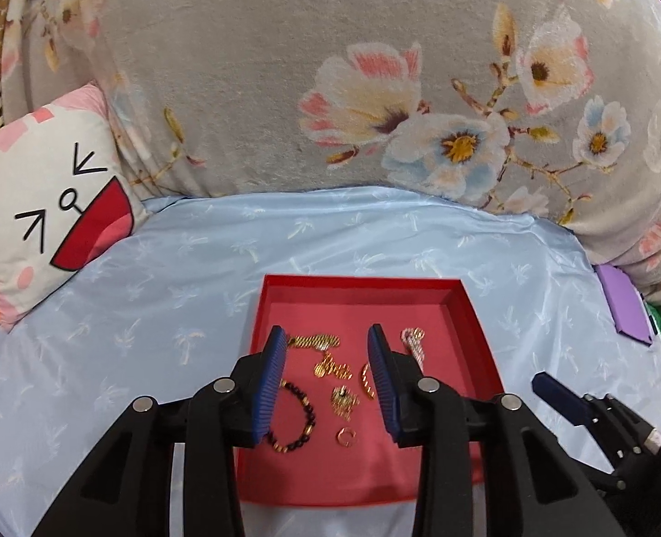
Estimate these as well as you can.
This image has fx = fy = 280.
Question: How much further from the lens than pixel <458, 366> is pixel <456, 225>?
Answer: 16 centimeters

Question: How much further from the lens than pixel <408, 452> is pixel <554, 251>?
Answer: 24 centimeters

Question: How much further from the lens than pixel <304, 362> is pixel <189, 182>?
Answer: 18 centimeters

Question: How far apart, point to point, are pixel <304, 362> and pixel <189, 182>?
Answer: 40 centimeters

